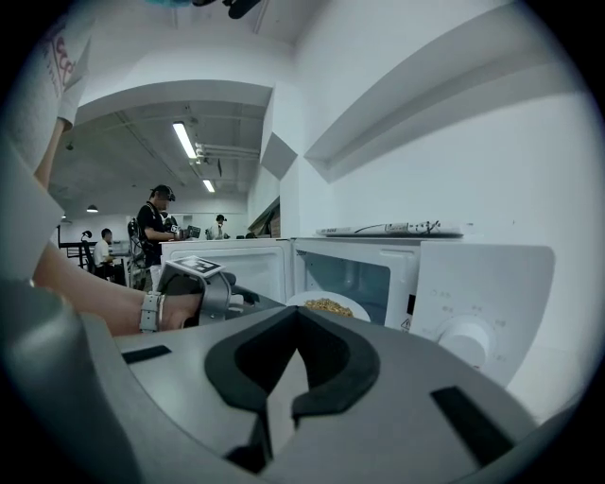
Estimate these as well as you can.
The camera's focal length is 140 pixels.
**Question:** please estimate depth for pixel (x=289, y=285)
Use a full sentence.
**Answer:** Pixel (x=289, y=285) is at a depth of 40.2 centimetres.

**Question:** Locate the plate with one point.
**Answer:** (x=325, y=305)

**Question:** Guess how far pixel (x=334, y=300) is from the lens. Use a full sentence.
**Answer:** Pixel (x=334, y=300) appears at a camera distance of 26.6 centimetres.

